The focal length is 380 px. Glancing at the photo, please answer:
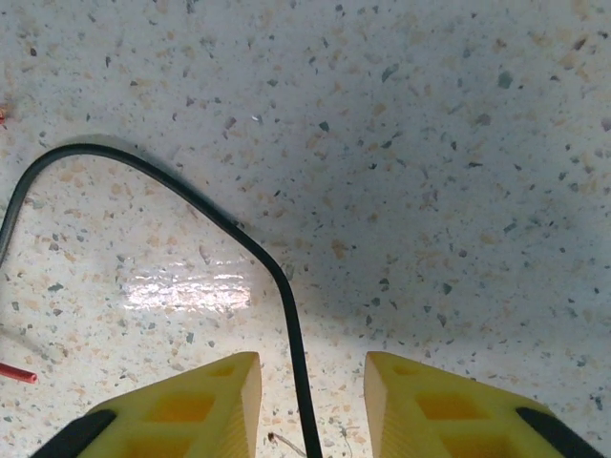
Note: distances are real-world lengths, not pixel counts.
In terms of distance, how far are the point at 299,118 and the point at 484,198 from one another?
0.055m

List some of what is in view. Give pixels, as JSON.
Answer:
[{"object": "single thin black cable", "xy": [276, 277]}]

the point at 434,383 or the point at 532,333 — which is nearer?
the point at 434,383

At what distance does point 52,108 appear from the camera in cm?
10.8

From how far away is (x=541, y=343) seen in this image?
4.36 inches

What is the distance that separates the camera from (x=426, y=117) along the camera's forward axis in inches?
3.84

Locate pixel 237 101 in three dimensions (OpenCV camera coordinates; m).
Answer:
(-0.019, -0.036, 0.102)

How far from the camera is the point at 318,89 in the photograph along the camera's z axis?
0.323ft

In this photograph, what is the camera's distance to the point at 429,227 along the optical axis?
0.105 metres

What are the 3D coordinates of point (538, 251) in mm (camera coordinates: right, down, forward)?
(65, 5, 104)

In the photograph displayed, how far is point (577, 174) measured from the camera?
0.097 meters

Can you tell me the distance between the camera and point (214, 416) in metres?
0.063

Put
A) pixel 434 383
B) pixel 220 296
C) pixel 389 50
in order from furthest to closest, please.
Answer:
1. pixel 220 296
2. pixel 389 50
3. pixel 434 383

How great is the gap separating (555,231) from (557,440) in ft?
0.210

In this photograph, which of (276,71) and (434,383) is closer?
(434,383)

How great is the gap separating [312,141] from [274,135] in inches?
0.42

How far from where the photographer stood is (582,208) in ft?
0.325

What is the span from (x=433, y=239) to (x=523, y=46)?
5.3 centimetres
